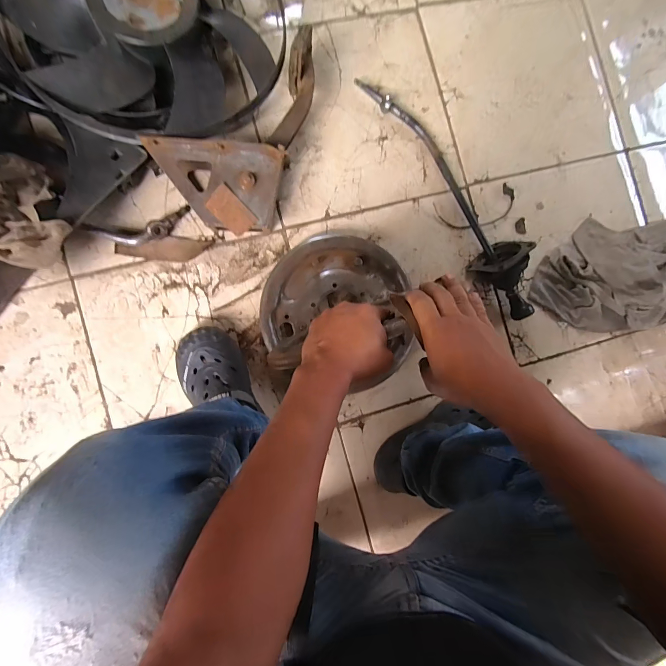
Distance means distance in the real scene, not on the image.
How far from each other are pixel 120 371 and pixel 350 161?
596 millimetres

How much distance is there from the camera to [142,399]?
0.622m

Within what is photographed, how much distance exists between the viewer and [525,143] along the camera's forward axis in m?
0.731

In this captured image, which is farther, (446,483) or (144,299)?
(144,299)

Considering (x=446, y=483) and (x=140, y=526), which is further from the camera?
(x=446, y=483)

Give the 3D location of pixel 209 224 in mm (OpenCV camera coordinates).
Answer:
(-221, -195, 607)

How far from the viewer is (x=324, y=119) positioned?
2.219ft

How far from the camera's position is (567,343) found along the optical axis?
2.378ft

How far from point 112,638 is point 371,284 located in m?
0.581

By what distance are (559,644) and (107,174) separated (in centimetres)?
84.6

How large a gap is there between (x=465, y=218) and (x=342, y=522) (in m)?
0.666

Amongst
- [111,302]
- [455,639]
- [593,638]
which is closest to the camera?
[593,638]

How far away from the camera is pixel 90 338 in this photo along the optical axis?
2.022ft

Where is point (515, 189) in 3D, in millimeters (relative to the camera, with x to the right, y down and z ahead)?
(387, -304, 720)

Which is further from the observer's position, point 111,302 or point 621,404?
point 621,404

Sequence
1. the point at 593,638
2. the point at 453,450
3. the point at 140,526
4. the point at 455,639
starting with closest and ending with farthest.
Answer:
the point at 140,526 < the point at 593,638 < the point at 455,639 < the point at 453,450

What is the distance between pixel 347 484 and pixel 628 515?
493 mm

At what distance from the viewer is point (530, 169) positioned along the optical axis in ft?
2.392

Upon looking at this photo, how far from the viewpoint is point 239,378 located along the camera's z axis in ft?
2.000

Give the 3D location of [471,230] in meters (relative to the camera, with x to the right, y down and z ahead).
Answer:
(0.290, -0.215, 0.710)

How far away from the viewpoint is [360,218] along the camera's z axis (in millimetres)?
690

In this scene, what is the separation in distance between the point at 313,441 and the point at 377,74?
0.747 meters

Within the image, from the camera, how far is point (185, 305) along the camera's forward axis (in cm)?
64.1
